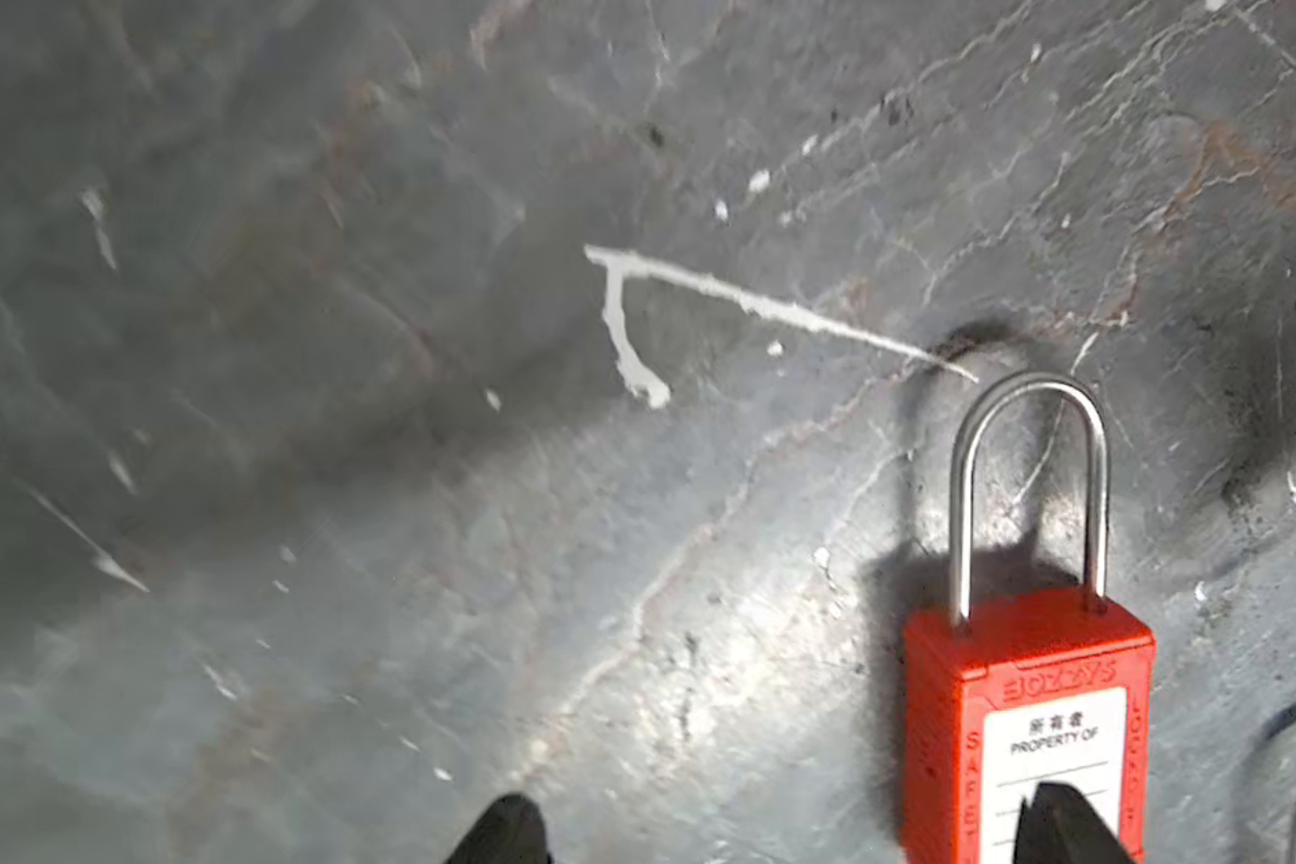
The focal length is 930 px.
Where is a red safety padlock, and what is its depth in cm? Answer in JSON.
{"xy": [1028, 672], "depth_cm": 15.2}
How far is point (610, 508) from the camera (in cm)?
14.7
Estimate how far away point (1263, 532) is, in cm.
18.8
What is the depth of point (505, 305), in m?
0.137
